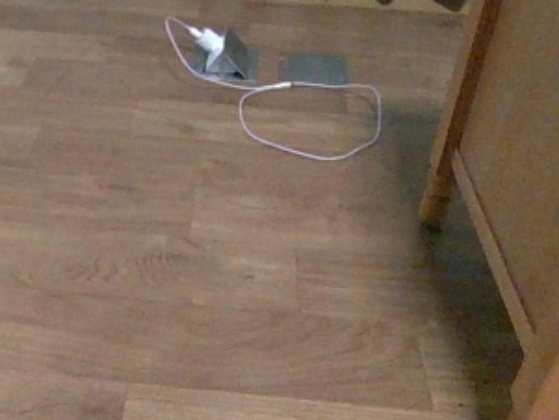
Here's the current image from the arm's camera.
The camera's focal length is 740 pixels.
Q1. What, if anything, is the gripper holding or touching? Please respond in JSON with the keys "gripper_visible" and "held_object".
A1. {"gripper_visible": false, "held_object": null}

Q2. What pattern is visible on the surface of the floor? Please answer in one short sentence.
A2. The floor has a wood-grain pattern arranged in planks.

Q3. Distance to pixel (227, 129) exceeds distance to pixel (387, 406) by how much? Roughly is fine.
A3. ~42cm

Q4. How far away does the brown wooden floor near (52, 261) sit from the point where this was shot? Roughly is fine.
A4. ~91cm

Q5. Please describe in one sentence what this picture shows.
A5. The picture shows a wood-look floor with a white cable looped on it, a white plug at a raised grey floor outlet, a flat grey plate beside it, and part of a wooden piece of furniture on the right.

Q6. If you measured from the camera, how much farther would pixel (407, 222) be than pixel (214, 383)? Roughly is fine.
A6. ~27cm

